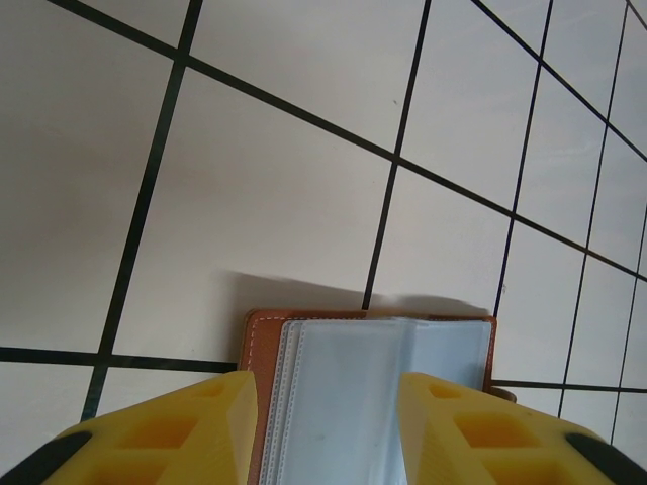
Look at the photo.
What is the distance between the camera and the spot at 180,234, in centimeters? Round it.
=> ~13 centimeters
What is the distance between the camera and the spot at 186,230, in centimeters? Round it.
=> ~13 centimeters
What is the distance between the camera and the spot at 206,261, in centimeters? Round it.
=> ~14 centimeters
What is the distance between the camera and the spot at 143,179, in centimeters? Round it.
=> ~13 centimeters
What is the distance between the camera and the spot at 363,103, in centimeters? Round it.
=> ~17 centimeters
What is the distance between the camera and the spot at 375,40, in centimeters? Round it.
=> ~17 centimeters
